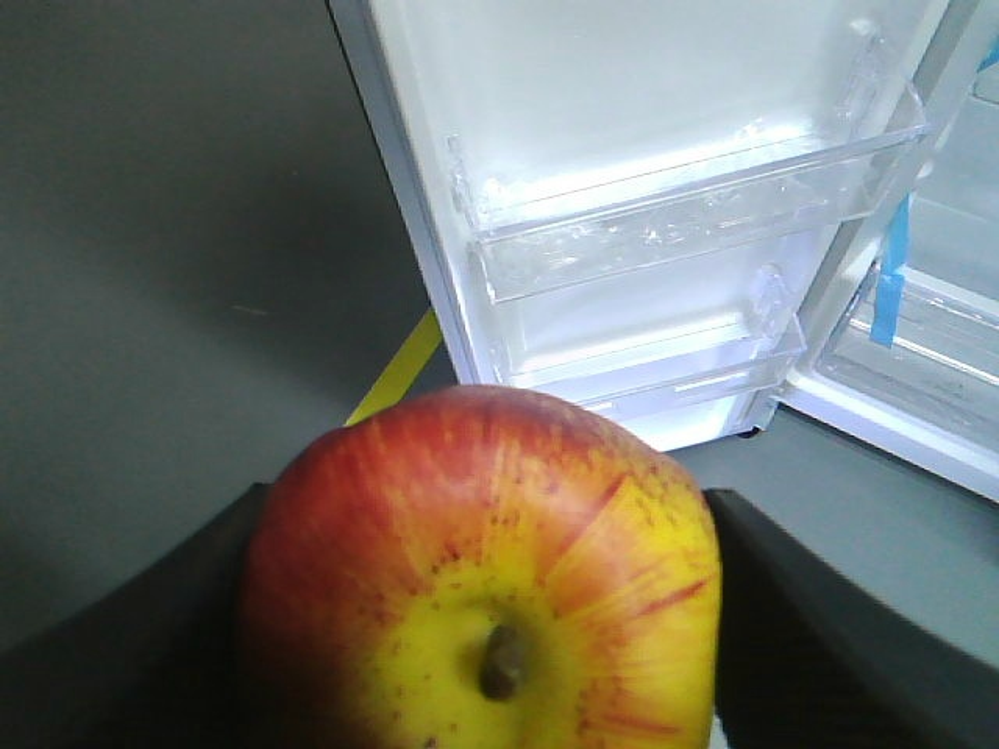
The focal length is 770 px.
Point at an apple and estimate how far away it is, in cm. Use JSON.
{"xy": [479, 570], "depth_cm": 9.2}
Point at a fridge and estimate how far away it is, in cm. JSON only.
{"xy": [692, 217], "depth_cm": 48.2}
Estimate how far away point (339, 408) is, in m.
1.240
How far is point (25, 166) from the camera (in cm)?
158.9
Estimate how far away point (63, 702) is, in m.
0.065
